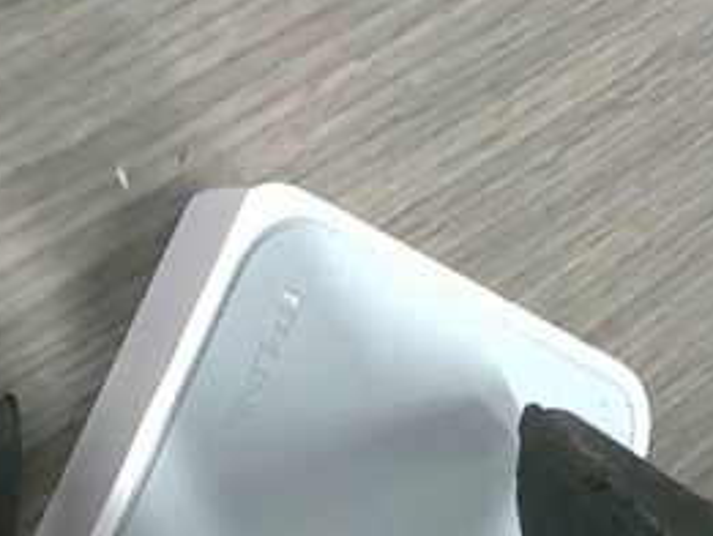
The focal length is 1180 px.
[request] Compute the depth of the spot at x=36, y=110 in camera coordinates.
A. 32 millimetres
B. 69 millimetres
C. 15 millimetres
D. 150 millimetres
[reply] D. 150 millimetres
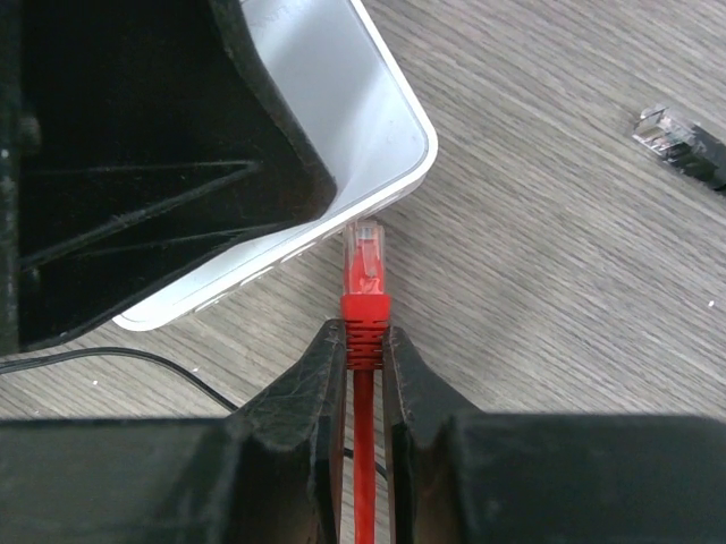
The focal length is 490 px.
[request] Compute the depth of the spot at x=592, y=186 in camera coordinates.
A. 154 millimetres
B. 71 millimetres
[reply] A. 154 millimetres
